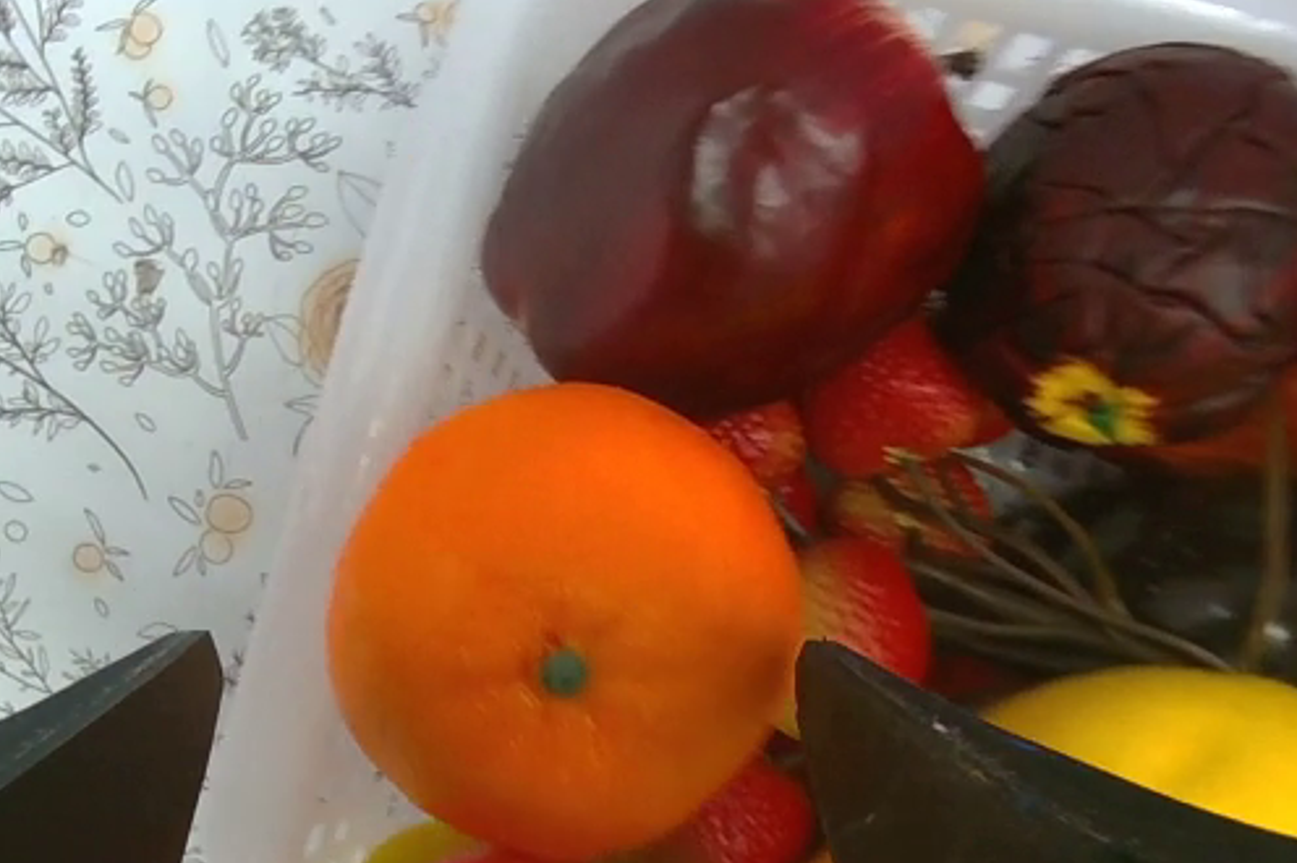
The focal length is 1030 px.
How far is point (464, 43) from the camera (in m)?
0.185
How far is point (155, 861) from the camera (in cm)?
12.6
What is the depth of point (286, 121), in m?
0.292
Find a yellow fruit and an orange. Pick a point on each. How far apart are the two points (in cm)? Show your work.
Yellow fruit: at (1240, 746), depth ≈ 15.7 cm
Orange: at (566, 608), depth ≈ 13.7 cm
Offset across the image ≈ 10.8 cm
Depth offset = 15.7 − 13.7 = 2.0 cm
Distance = √(offset across the image² + depth offset²) = √(10.8² + 2.0²) = 11.0 cm
